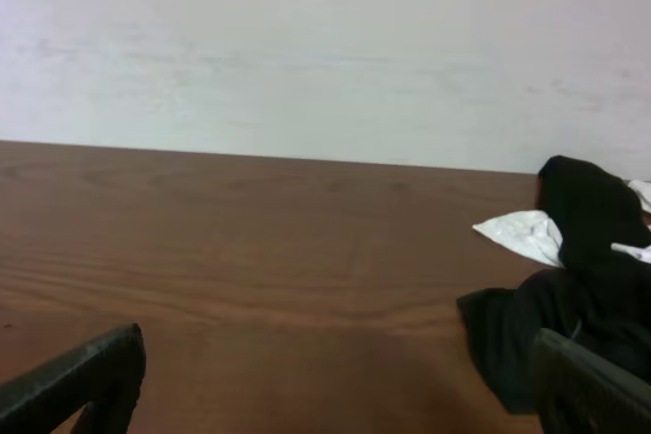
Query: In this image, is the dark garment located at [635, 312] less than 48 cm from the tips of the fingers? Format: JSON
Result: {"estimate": true}
